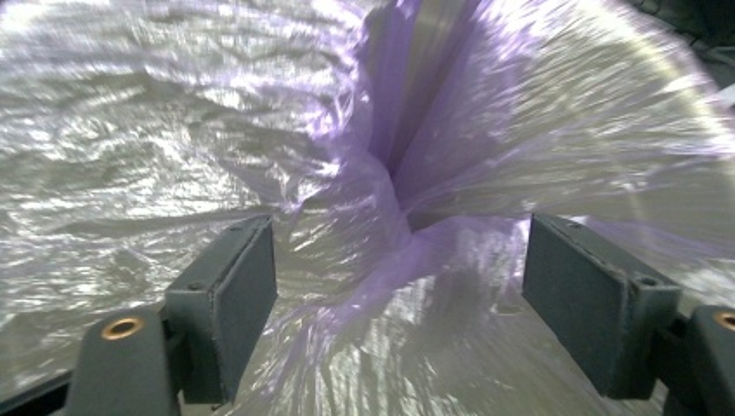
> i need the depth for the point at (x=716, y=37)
4.5 feet
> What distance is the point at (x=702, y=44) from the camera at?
4.7 feet
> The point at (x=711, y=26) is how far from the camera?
4.5 feet
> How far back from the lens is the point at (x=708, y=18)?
4.5 feet
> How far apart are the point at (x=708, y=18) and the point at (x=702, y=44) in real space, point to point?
0.3 feet
